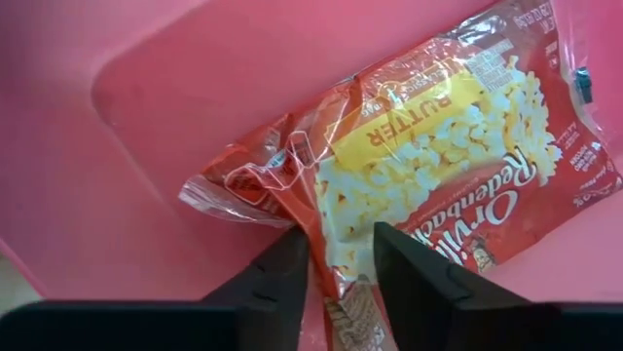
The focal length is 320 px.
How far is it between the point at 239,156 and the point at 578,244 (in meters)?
0.167

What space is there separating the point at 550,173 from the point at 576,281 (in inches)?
2.73

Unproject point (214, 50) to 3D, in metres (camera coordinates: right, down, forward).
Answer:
(-0.036, -0.047, 0.115)

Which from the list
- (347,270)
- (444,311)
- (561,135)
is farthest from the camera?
(561,135)

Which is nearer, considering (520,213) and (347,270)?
(347,270)

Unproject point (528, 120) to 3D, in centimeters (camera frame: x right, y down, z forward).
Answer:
(8.3, -2.2, 12.1)

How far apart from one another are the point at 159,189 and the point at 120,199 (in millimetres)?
14

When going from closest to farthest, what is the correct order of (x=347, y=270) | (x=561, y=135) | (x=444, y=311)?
1. (x=444, y=311)
2. (x=347, y=270)
3. (x=561, y=135)

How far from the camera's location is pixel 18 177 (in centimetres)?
10.6

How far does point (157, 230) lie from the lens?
0.119 meters

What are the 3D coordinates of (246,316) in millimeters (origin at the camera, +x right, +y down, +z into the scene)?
(-8, 16, 37)

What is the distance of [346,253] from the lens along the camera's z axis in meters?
0.106

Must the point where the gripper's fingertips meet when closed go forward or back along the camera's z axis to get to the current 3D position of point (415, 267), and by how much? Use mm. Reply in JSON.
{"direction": "back", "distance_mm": 36}

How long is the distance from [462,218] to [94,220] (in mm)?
137

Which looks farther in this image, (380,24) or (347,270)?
(380,24)

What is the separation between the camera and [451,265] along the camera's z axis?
73mm

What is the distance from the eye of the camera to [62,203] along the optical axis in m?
0.110

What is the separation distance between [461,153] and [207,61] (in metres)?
0.098

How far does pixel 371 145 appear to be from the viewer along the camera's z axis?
0.109 m

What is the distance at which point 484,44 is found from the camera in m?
0.119

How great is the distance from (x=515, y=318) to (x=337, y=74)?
4.12 inches

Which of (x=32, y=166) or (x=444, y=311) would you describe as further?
(x=32, y=166)

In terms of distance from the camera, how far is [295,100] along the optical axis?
122mm

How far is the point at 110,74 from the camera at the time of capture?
113 mm

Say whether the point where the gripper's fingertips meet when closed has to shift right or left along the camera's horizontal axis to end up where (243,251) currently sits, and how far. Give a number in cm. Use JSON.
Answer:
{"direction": "left", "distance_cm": 3.8}

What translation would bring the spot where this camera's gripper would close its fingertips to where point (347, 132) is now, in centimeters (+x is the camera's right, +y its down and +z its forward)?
(0.1, -3.5, 0.1)

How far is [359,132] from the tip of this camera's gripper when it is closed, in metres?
0.036
